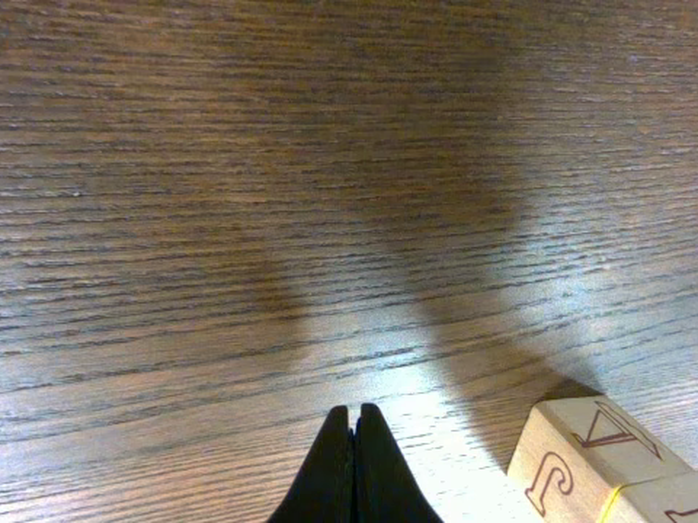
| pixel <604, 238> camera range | 11.7 cm |
